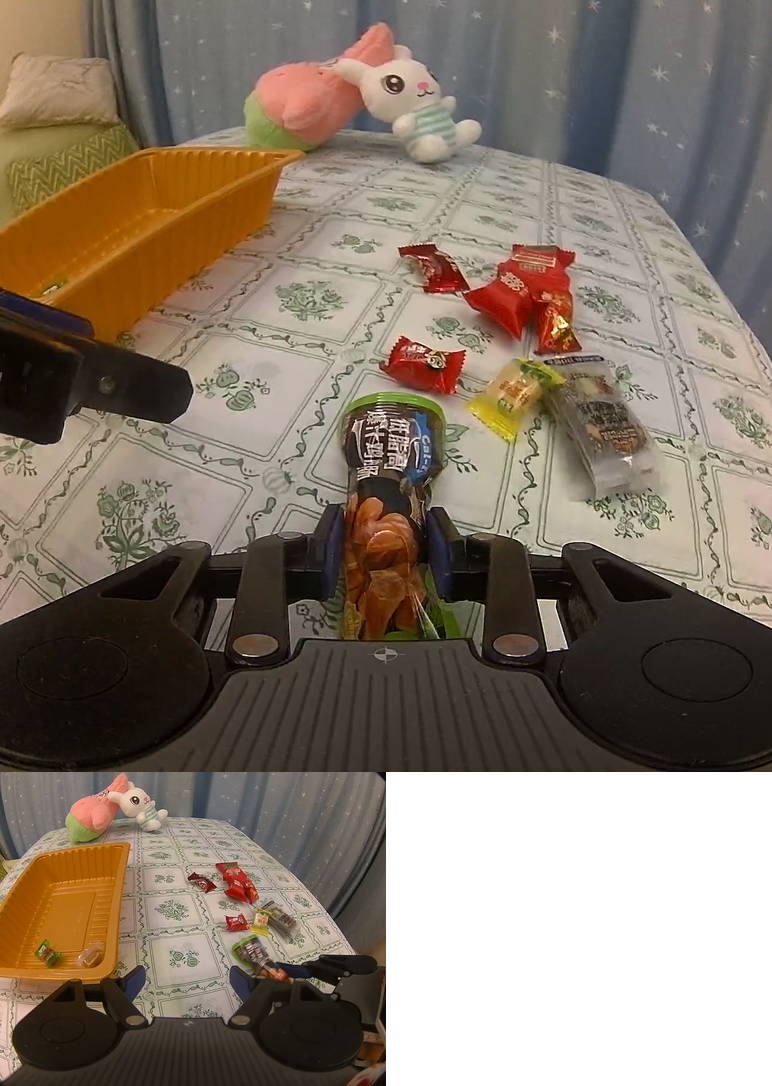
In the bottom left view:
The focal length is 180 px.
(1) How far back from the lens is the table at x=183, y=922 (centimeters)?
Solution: roughly 26.6 cm
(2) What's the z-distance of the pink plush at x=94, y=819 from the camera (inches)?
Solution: roughly 13.6 in
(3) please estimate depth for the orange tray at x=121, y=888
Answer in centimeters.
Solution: roughly 20.7 cm
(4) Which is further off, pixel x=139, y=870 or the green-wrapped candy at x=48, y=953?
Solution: pixel x=139, y=870
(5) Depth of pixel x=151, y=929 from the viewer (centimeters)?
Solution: roughly 25.1 cm
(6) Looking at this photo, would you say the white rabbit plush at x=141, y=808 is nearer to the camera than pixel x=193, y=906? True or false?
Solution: false
